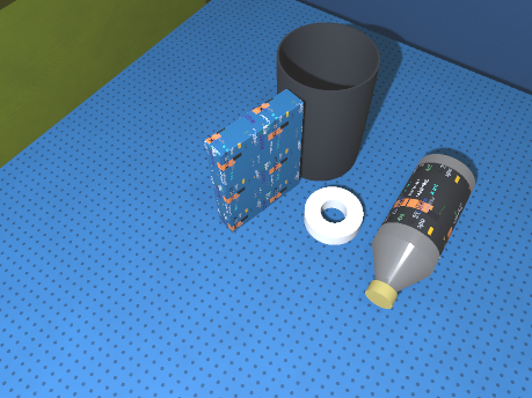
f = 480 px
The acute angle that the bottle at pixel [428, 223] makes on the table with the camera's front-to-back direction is 36°.
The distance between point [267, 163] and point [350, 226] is 12.7 centimetres.
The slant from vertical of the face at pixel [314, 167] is 2°.
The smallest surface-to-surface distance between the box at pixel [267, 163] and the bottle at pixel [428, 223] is 11.9 centimetres.
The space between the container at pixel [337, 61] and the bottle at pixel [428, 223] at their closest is 7.3 centimetres.
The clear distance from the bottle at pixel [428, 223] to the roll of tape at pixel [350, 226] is 2.5 centimetres.
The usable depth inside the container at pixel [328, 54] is 16.1 centimetres.
